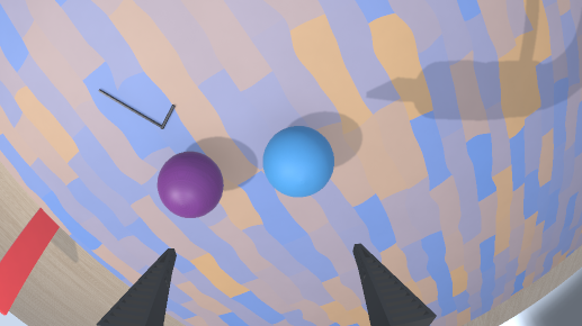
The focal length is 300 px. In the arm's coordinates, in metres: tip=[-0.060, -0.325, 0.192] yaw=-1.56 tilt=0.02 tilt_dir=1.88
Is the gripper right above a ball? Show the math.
Ball: at (298, 161)
Where the gripper would land: (264, 112)
Error right in the image ≈ 0.028 m
Error up in the image ≈ -0.018 m
Image right, in the arm's axes = (cos(yaw), sin(yaw)) = (cos(-1.56), sin(-1.56)) = (0.011, -1.000)
Image up, in the arm's axes = (-sin(yaw), cos(yaw)) = (1.000, 0.011)
Move = error right * image right + error up * image up = 0.028 * (0.011, -1.000) + (-0.018) * (1.000, 0.011) = (-0.018, -0.028) m
Goal = tip + move = (-0.060, -0.325) + (-0.018, -0.028) = (-0.078, -0.353) m
Distance to move = sqrt((-0.018)^2 + (-0.028)^2) = 0.033 m
Lined up (within 0.02 m)? 0.033 >= 0.02, so no
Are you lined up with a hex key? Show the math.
Hex key: at (140, 114)
Where the gripper would land: (264, 112)
Error right in the image ≈ -0.126 m
Error up in the image ≈ 0.004 m
Image right, in the arm's axes = (cos(yaw), sin(yaw)) = (cos(-1.56), sin(-1.56)) = (0.011, -1.000)
Image up, in the arm's axes = (-sin(yaw), cos(yaw)) = (1.000, 0.011)
Move = error right * image right + error up * image up = -0.126 * (0.011, -1.000) + 0.004 * (1.000, 0.011) = (0.003, 0.126) m
Goal = tip + move = (-0.060, -0.325) + (0.003, 0.126) = (-0.057, -0.199) m
Distance to move = sqrt(0.003^2 + 0.126^2) = 0.126 m
Lined up (within 0.02 m)? 0.126 >= 0.02, so no
